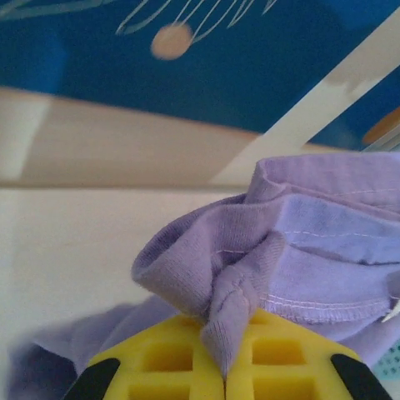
<question>What's the camera depth reading for the point at column 223, row 164? (Unit: cm) Answer in a sentence.</question>
<answer>Relative to the camera, the point at column 223, row 164 sits at a depth of 52.4 cm.</answer>
<question>How far from the camera would you say the point at column 147, row 146 is? (Unit: cm) Answer in a sentence.</question>
<answer>The point at column 147, row 146 has a depth from the camera of 40.6 cm.</answer>
<question>What distance separates the point at column 60, row 289 from the camera? (Unit: cm) Answer in a sentence.</question>
<answer>Measured from the camera, the point at column 60, row 289 is 33.3 cm away.</answer>
<question>How far is the point at column 10, row 159 from where the picture was taken? (Unit: cm) Answer in a sentence.</question>
<answer>The picture puts the point at column 10, row 159 at a depth of 34.1 cm.</answer>
<question>How far does the point at column 223, row 164 sit from the point at column 221, row 312? (Unit: cm) Answer in a sentence.</question>
<answer>A straight line from the point at column 221, row 312 to the point at column 223, row 164 would be 46.5 cm long.</answer>
